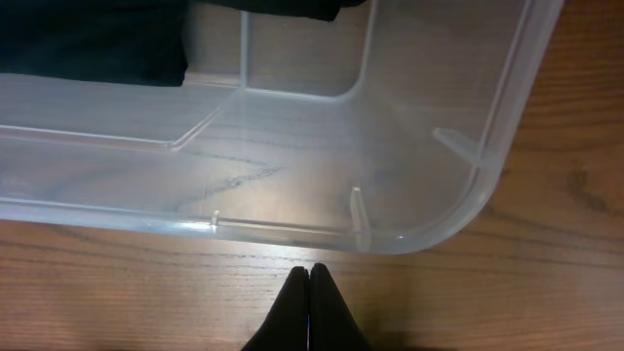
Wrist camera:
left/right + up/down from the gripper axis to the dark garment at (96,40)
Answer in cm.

11.3 left; 6.7 up

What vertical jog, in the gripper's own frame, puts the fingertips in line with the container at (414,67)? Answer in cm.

4.9 up

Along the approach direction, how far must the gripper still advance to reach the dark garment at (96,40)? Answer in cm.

10.6

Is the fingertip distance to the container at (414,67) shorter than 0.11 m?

Nope.

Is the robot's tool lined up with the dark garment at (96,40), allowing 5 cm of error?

Nope.

